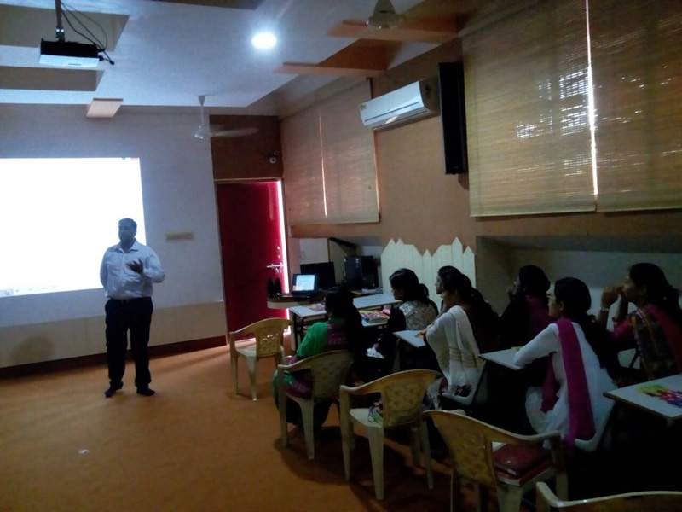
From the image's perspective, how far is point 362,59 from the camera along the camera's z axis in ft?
15.2

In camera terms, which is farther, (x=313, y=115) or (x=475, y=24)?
(x=313, y=115)

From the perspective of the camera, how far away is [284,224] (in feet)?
22.4

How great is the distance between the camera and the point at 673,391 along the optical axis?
2068 millimetres

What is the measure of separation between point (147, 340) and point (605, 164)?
147 inches

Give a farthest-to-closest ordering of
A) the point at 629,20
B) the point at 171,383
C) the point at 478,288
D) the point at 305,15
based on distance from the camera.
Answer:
1. the point at 171,383
2. the point at 478,288
3. the point at 305,15
4. the point at 629,20

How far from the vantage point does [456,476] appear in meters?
2.31

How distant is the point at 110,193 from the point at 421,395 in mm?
4517

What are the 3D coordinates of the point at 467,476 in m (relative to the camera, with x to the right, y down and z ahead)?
(0.49, 0.85, 2.11)

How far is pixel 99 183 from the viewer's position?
5.85 metres

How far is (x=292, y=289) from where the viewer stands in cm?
571

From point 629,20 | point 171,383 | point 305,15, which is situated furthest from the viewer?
point 171,383

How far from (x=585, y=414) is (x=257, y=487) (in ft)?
5.65

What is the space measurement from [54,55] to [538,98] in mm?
2704

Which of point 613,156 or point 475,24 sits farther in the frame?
point 475,24

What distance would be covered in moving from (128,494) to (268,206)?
4235 mm

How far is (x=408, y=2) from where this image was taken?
3.23m

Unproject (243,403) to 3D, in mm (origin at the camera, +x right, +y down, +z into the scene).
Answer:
(-771, 1162, 4305)

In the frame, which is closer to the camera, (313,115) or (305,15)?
(305,15)

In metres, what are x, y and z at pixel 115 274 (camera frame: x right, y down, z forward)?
(-1.88, 0.15, 4.54)

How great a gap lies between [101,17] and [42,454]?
2828 mm

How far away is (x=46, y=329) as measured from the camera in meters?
5.69

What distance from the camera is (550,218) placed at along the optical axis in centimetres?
329
